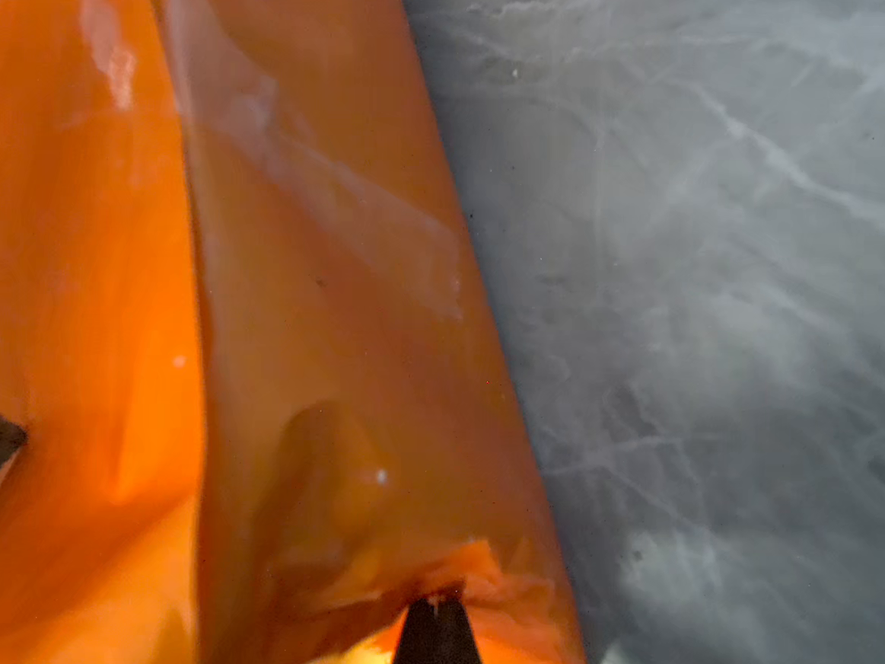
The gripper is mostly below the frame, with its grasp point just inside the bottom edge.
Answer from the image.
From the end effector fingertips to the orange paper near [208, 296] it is 7.0cm.
